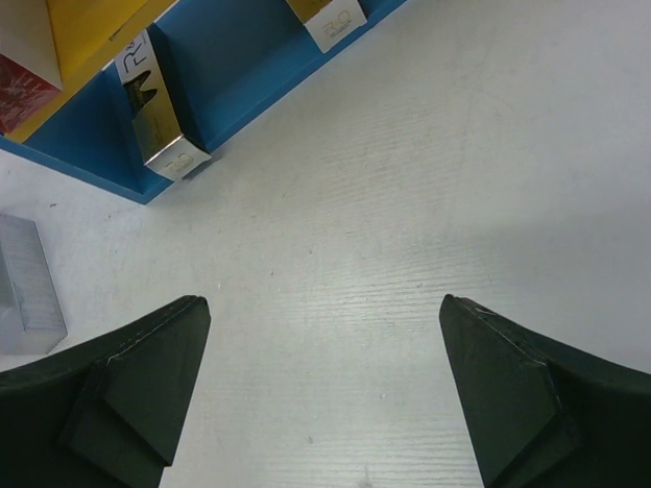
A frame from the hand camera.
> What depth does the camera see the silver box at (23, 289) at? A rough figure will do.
approx. 17 inches
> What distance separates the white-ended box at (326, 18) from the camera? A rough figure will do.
approx. 13 inches
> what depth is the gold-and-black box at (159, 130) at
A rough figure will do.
approx. 14 inches
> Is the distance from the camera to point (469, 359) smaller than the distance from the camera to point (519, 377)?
no
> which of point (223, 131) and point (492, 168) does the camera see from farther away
point (223, 131)
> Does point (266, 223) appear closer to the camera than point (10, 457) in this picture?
no
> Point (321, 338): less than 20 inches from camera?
yes
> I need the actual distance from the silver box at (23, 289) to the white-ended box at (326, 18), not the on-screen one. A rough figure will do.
approx. 16 inches
